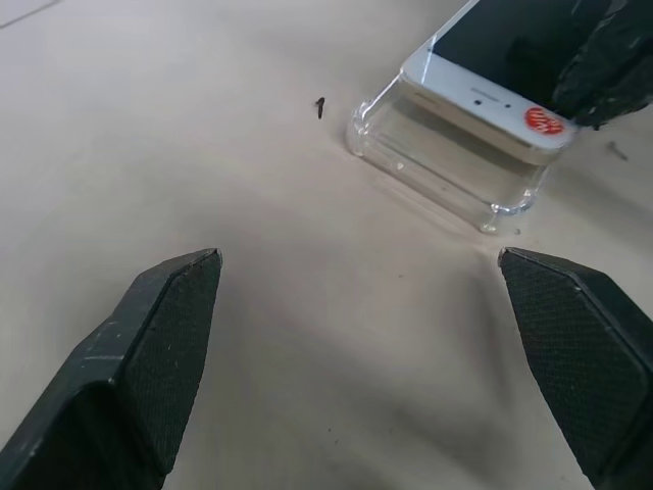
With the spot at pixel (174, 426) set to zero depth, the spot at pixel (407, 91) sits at 5.6 centimeters.
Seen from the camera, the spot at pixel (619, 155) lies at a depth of 13.0 centimeters.
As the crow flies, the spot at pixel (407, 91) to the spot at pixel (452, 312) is 7.1 centimeters.
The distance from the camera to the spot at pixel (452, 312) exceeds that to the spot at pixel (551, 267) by 2.5 centimeters.
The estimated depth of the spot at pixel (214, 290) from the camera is 9.1 centimeters.
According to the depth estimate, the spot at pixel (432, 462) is 8.5 centimeters from the camera.
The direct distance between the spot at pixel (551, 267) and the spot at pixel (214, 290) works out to 7.1 centimeters.
